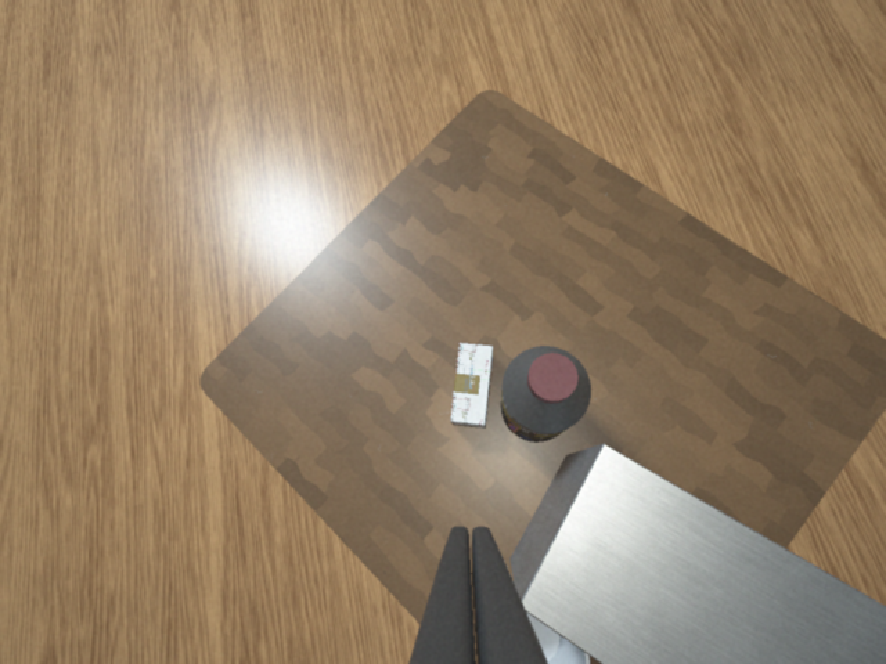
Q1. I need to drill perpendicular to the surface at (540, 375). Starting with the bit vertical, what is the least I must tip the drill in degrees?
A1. 0 deg.

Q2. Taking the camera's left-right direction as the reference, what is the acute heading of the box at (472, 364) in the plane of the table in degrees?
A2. 83 deg.

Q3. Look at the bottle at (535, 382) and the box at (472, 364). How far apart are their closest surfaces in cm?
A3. 1 centimetre.

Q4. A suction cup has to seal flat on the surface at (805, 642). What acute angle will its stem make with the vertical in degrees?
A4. 0 deg.

